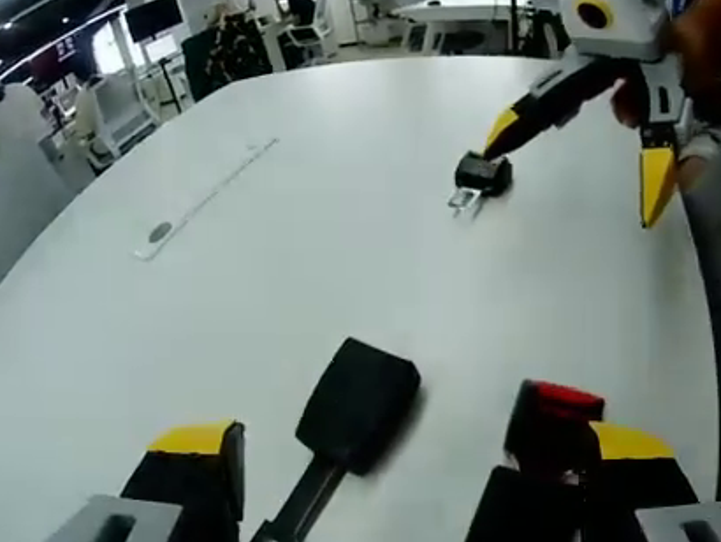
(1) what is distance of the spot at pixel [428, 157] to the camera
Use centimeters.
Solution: ~42.3 cm
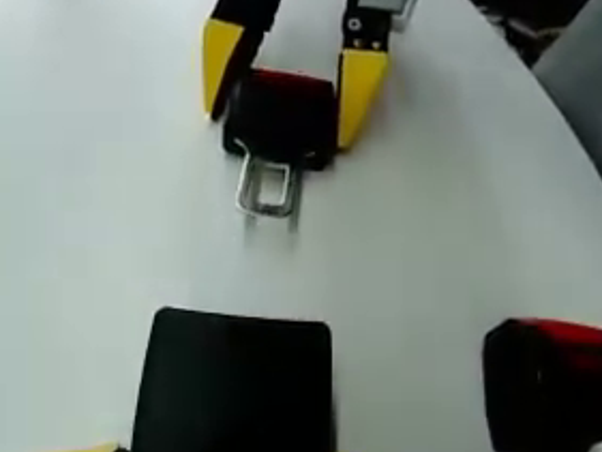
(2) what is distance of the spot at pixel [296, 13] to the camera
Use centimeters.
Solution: ~32.7 cm
